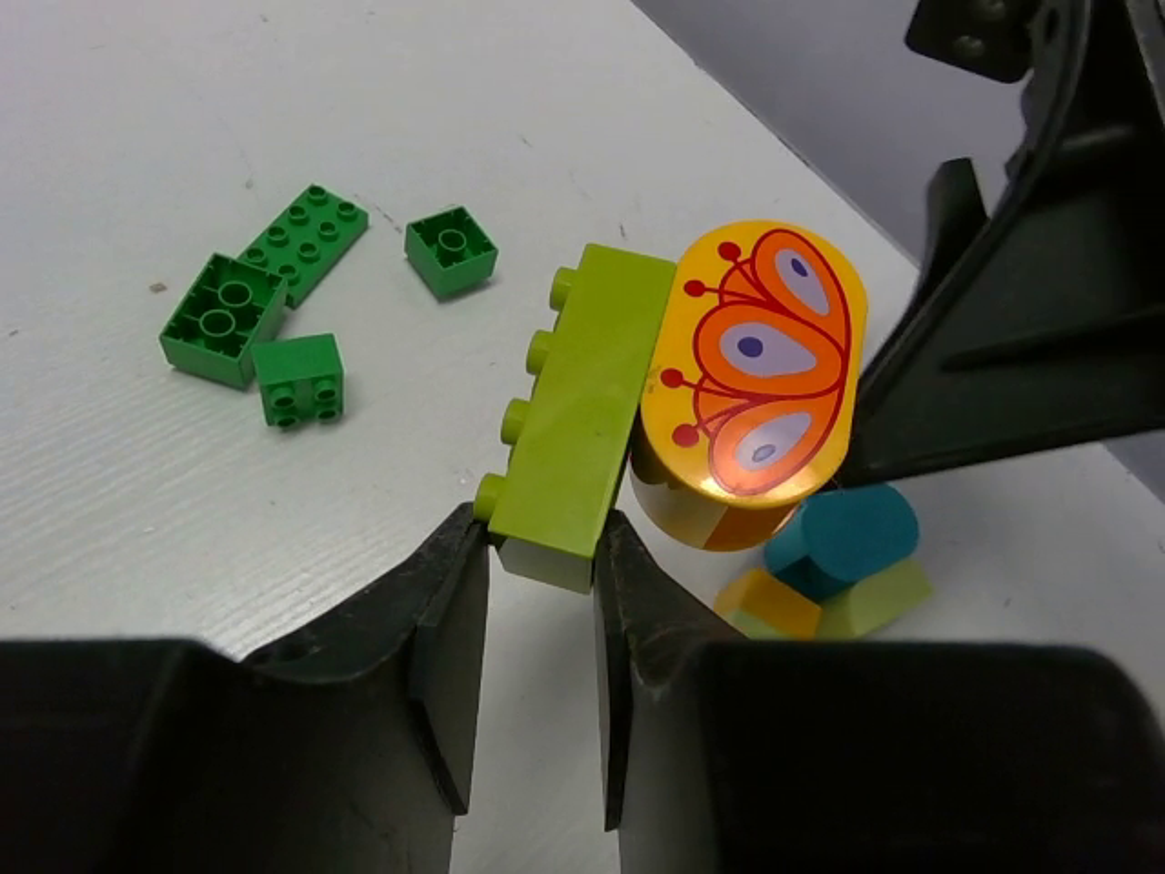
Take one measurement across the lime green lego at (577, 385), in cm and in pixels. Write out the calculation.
True size ≈ 6.8 cm
Endpoints: (524, 575), (616, 249)
Size in pixels = √((616 − 524)² + (575 − 249)²) = 339 px
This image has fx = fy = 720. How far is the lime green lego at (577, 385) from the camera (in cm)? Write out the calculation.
Depth = focal length × true size ÷ size in pixels = 720 × 6.8 ÷ 339 = 14.4 cm
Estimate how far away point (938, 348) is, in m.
0.164
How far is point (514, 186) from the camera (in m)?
0.395
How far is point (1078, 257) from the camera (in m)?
0.157
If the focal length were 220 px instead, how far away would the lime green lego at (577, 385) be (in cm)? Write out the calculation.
Depth = focal length × true size ÷ size in pixels = 220 × 6.8 ÷ 339 = 4.4 cm
